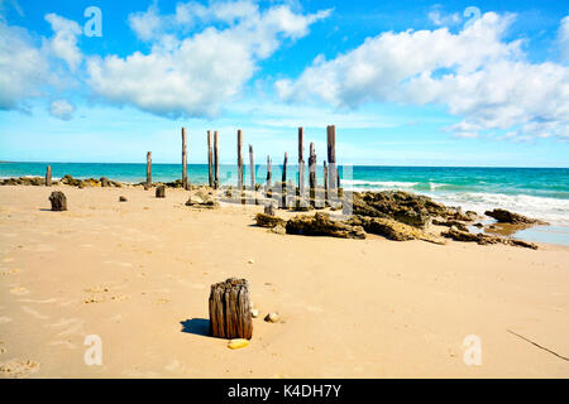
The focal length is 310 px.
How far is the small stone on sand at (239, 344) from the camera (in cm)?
312.7
